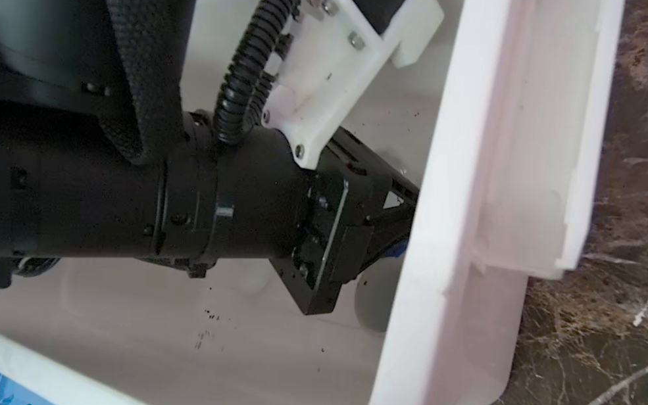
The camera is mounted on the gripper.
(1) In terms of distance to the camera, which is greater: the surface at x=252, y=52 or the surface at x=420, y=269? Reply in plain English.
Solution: I'd go with the surface at x=252, y=52.
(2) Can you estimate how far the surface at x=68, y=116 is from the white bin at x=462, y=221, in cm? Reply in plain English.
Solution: 12.3cm or so.
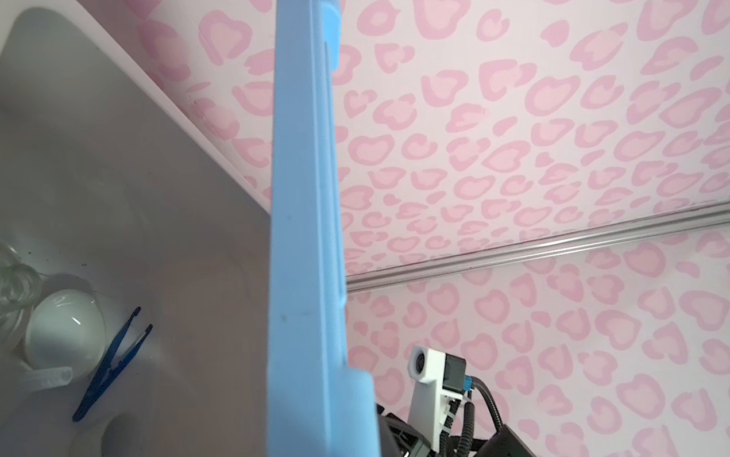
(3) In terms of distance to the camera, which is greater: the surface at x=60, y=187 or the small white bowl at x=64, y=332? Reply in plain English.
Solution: I'd go with the small white bowl at x=64, y=332.
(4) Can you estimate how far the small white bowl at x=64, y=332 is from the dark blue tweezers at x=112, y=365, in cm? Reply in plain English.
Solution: 5.7cm or so.
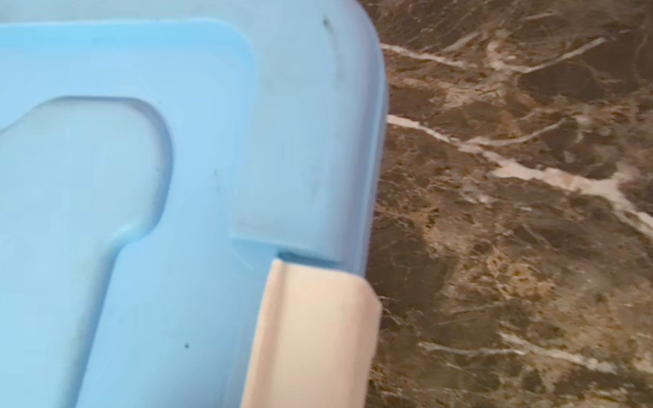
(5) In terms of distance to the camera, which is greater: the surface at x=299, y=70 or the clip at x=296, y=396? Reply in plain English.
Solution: I'd go with the surface at x=299, y=70.
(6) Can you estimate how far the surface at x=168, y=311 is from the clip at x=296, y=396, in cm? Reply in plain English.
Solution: 3.4cm or so.
